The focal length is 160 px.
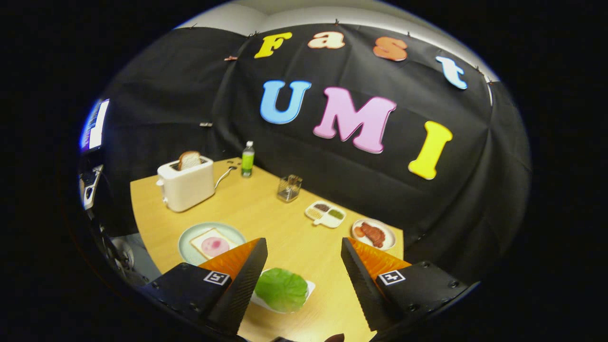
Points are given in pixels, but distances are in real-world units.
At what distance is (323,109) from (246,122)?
0.560m

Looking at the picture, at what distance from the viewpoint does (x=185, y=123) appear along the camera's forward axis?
819 millimetres

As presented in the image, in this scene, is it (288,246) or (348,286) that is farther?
(288,246)

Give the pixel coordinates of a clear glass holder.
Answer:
[289, 187]

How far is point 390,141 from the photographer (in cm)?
63.1

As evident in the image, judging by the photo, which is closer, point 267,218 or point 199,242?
point 199,242

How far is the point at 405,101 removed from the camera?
0.535m

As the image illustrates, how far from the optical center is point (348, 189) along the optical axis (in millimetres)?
789

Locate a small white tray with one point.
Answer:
(310, 287)

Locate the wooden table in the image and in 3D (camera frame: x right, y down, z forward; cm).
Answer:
(271, 213), at (-14.7, 16.7, 58.8)

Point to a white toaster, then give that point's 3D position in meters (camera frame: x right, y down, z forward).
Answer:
(186, 185), at (-0.413, 0.034, 0.407)

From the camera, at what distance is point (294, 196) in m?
0.710

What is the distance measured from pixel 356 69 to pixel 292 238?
0.908m

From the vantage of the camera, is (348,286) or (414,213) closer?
(348,286)

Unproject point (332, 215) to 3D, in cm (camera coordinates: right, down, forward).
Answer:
(10.2, 18.4, 63.2)

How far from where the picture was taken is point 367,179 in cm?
73.2

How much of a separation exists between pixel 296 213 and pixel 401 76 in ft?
2.941

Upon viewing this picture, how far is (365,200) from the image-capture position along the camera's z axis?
0.767 meters

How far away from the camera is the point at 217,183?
67.0cm

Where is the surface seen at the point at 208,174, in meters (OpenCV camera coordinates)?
(-0.378, -0.011, 0.501)

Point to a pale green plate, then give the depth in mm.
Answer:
(187,237), 310 mm

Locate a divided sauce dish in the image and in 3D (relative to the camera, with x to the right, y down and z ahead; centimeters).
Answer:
(325,213), at (6.9, 17.6, 63.3)

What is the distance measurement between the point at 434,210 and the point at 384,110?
25.35 inches
